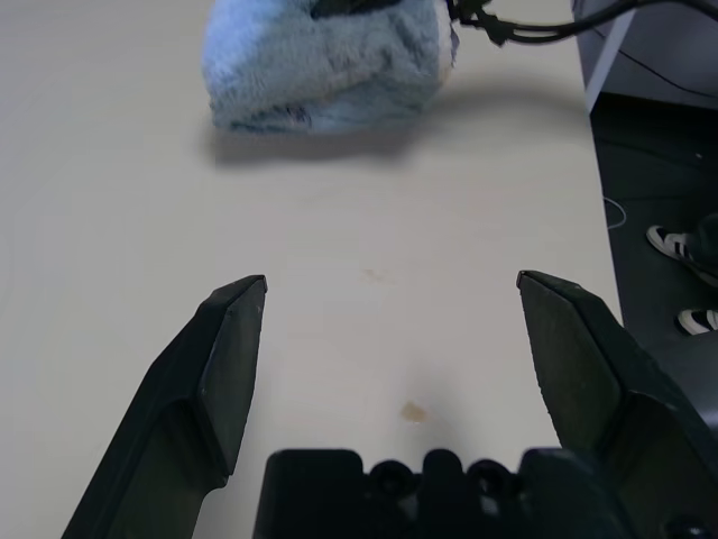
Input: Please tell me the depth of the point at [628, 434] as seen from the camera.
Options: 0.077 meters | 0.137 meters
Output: 0.077 meters
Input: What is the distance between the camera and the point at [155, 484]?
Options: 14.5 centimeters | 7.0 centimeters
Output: 7.0 centimeters
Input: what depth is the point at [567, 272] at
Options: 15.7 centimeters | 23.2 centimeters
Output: 23.2 centimeters
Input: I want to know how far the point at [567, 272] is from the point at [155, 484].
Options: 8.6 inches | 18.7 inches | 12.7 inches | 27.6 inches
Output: 8.6 inches
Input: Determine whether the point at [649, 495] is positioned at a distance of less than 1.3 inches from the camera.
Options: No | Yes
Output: No
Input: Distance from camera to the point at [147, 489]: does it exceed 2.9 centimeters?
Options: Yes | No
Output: Yes
